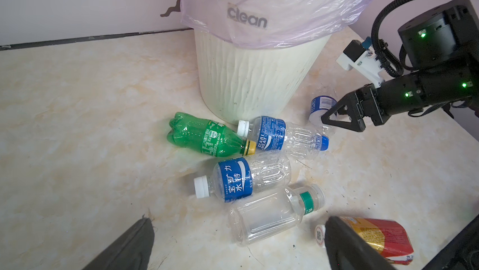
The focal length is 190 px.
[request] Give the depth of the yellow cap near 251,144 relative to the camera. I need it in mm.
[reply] Around 345mm.
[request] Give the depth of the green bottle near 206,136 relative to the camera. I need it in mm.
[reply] Around 326mm.
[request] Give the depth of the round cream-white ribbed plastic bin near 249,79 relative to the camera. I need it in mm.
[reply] Around 297mm.
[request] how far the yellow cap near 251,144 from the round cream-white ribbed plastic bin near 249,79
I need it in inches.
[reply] Just about 4.4in.
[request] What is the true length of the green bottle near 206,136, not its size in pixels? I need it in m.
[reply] Looks like 0.157m.
